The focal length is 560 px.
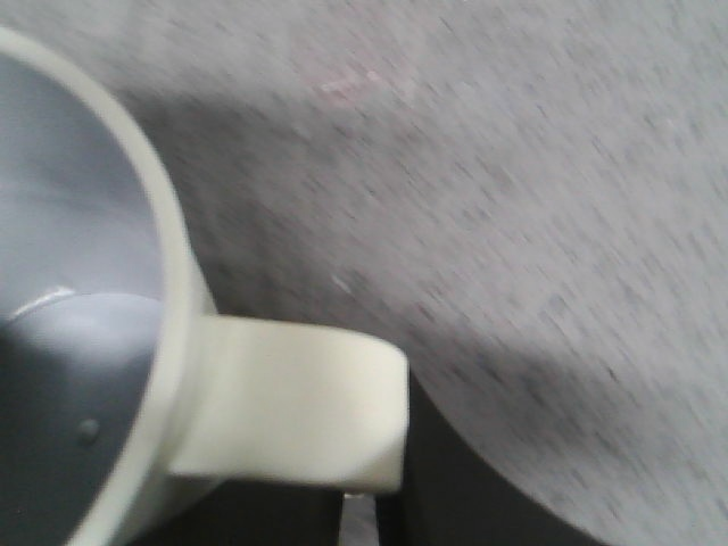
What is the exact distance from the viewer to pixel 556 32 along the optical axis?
210mm

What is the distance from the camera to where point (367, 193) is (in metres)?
0.180

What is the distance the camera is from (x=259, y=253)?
170mm

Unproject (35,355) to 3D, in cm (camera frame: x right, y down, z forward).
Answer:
(-8.5, 2.5, 14.8)

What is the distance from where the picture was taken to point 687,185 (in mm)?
190

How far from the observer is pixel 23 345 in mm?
148

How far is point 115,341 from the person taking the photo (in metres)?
0.152

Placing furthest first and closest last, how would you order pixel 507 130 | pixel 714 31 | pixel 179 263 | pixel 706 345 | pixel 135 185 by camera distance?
pixel 714 31
pixel 507 130
pixel 706 345
pixel 135 185
pixel 179 263

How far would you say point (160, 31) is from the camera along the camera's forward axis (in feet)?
0.653

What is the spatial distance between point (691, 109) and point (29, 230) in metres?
0.211

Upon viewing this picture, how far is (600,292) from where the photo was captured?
6.85 inches

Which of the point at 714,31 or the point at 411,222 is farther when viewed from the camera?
the point at 714,31

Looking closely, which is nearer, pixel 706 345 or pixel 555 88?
pixel 706 345

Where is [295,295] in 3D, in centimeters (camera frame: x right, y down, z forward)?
(-1.9, 1.1, 16.6)

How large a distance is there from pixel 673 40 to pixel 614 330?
119 mm

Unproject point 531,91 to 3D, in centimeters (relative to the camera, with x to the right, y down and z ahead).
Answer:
(6.1, -6.0, 19.9)

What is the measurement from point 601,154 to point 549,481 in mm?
108

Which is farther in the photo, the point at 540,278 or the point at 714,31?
the point at 714,31

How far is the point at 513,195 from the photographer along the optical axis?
18.4 centimetres

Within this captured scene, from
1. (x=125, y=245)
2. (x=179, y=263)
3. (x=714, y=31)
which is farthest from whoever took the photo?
(x=714, y=31)

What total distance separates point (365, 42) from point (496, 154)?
2.46 inches

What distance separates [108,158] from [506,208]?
0.126 metres

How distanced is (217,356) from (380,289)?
0.315 feet
